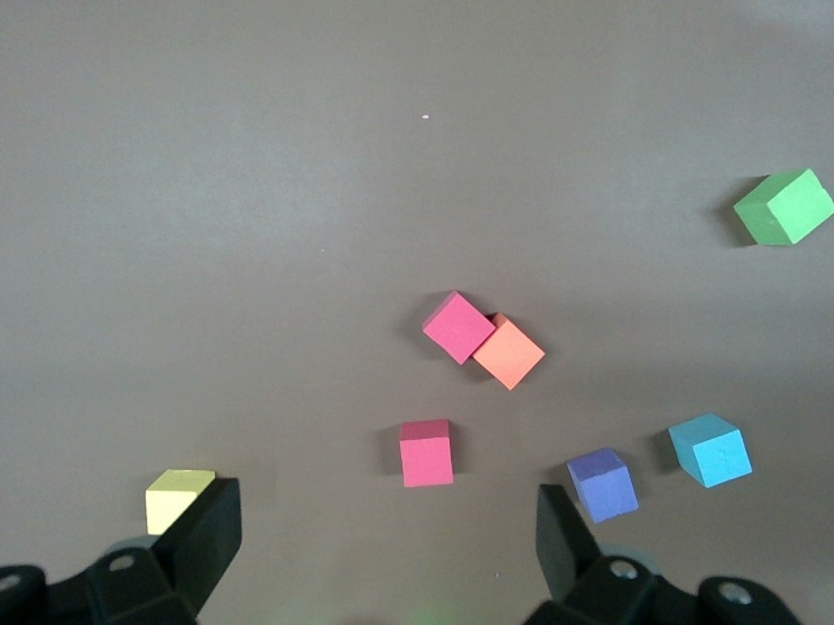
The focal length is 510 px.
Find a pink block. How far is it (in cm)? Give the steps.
Position in the image: (456, 326)
Edges: (438, 309), (478, 346)
Size in the image = √((478 − 438)² + (346 − 309)²) = 54 px
Real size ≈ 6.3 cm
Depth = focal length × real size / size in the image = 510 × 6.3 / 54 = 59.5 cm
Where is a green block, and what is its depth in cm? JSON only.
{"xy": [789, 205], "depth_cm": 55.8}
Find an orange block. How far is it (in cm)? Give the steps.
Position in the image: (508, 354)
Edges: (489, 337), (527, 371)
Size in the image = √((527 − 489)² + (371 − 337)²) = 51 px
Real size ≈ 6.0 cm
Depth = focal length × real size / size in the image = 510 × 6.0 / 51 = 60.0 cm
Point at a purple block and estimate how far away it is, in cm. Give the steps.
Position in the image: (601, 475)
Edges: (592, 452), (615, 514)
Size in the image = √((615 − 592)² + (514 − 452)²) = 66 px
Real size ≈ 7.8 cm
Depth = focal length × real size / size in the image = 510 × 7.8 / 66 = 60.3 cm
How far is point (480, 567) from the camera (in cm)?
69.1
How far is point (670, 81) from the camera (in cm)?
59.6
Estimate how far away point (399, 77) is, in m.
0.595
